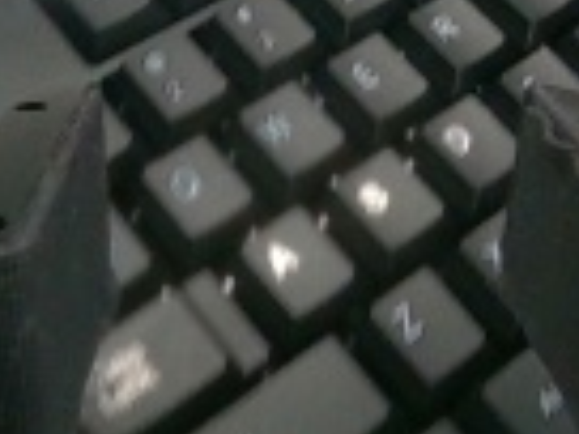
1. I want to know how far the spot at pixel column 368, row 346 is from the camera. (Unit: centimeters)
13.8 centimeters
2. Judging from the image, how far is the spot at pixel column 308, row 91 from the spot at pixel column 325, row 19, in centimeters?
1.5 centimeters
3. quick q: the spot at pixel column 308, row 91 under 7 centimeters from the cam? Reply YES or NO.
NO
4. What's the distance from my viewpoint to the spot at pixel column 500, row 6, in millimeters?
171 millimeters
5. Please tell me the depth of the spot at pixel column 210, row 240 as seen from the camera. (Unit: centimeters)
14.0 centimeters
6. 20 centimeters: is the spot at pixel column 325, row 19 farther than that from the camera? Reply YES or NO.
NO
